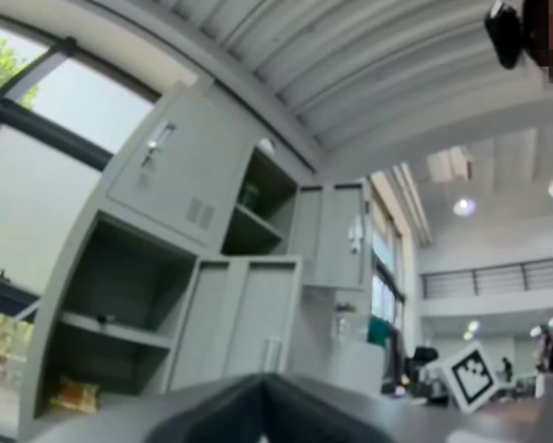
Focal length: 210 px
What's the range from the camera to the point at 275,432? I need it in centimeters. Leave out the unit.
7.2
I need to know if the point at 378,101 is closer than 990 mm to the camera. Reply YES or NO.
NO
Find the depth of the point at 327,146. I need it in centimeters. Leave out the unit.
197.6
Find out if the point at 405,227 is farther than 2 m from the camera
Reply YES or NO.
YES
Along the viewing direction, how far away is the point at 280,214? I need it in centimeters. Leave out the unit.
91.1
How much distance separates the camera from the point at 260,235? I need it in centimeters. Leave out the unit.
81.3
